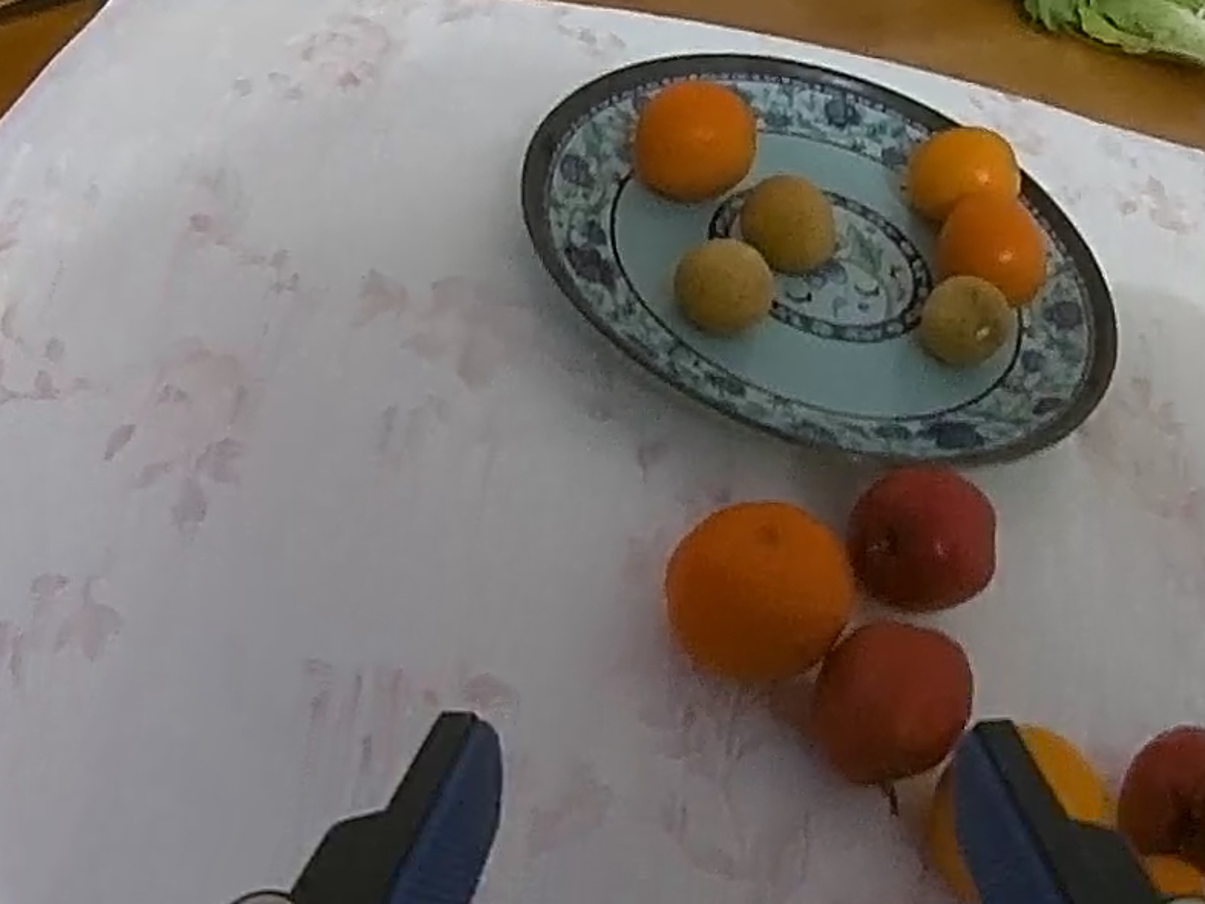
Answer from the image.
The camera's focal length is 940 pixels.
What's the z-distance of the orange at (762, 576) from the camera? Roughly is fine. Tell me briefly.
17 centimetres.
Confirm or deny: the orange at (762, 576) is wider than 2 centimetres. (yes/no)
yes
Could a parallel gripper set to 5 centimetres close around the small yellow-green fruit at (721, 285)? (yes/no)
yes
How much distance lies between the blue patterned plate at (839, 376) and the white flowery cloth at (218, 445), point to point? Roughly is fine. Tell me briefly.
roughly 15 centimetres
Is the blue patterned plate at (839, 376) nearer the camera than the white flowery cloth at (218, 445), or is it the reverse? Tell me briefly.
Looks like the white flowery cloth.
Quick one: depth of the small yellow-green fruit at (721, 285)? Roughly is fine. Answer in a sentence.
Its depth is about 23 centimetres.
